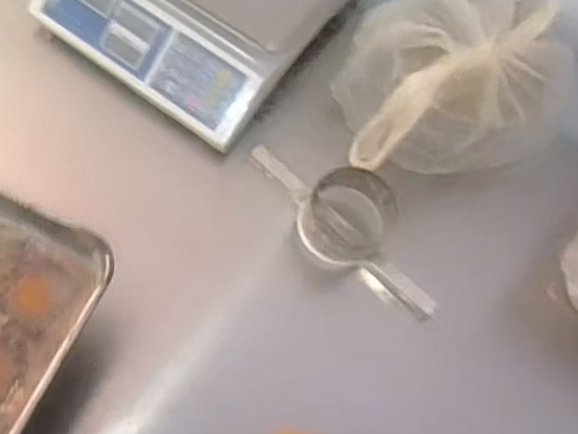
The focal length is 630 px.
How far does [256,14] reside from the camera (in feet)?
2.605

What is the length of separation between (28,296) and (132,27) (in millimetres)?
400

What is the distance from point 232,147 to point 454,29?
0.931 ft

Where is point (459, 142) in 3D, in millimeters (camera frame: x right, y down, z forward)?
(193, -83, 830)

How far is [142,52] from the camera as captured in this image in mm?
816

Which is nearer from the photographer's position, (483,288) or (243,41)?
(243,41)

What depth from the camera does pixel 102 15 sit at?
2.679ft

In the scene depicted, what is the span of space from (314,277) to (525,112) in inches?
12.08

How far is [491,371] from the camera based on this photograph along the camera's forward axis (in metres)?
0.877

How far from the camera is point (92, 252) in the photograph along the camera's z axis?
23.26 inches

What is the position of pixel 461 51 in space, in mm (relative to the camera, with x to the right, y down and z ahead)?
(183, -181, 796)

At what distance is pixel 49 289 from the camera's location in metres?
0.589

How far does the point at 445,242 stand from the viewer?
2.905 ft

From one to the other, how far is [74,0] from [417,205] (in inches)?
20.70

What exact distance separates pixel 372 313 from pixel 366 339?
0.118ft

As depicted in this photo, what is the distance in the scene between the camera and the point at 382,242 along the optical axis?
0.825 meters

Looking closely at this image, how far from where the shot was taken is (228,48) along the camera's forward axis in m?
0.799

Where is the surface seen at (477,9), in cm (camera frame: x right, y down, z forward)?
(20.4, -23.4, 82.4)

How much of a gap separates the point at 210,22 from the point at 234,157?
0.554 ft
